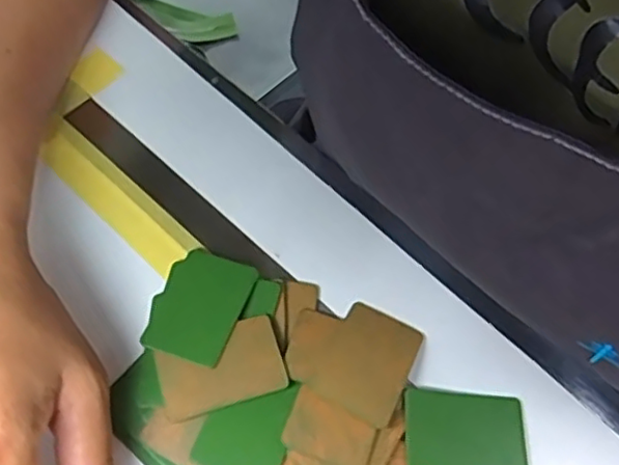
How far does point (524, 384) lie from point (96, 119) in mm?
249

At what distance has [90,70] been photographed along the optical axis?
0.351m

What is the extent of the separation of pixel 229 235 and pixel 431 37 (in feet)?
0.437

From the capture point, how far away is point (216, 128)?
0.344 m

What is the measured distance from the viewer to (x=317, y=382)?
0.895 ft

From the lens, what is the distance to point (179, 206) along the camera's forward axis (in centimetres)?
32.0

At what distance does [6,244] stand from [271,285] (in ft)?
0.370

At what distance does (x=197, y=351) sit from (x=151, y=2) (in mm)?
525

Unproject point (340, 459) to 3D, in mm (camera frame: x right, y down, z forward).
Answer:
(12, 89, 257)

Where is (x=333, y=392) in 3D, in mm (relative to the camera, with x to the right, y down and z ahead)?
(10, 67, 271)

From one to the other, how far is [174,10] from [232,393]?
544 millimetres

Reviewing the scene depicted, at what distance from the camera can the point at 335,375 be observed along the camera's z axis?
27.5 cm

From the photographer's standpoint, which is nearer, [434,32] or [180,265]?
[434,32]

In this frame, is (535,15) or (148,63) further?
(148,63)

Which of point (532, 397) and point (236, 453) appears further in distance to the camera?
point (532, 397)

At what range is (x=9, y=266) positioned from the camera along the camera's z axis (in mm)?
233

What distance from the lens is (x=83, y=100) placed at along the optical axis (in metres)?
0.344

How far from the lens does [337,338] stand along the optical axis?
287mm

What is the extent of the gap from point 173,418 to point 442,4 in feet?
0.618

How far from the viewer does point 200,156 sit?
0.336 metres

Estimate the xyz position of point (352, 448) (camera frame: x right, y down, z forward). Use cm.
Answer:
(1.7, 8.6, 26.0)

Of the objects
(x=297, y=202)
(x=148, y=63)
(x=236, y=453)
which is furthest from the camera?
(x=148, y=63)

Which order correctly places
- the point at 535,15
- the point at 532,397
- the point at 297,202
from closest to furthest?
the point at 535,15, the point at 532,397, the point at 297,202
